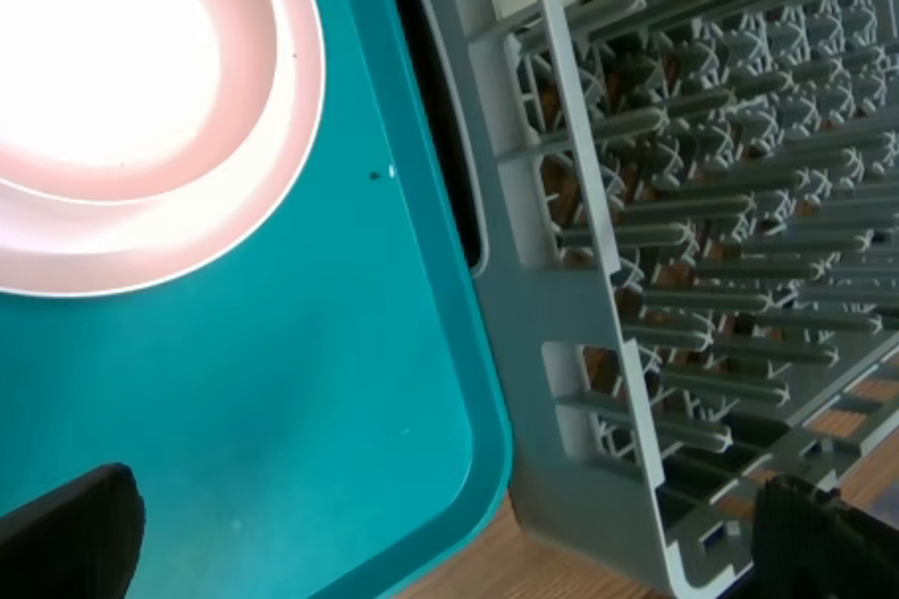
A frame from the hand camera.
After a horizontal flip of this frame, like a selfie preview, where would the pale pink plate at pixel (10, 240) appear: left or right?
Right.
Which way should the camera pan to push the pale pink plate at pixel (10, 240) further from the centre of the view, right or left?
Right.
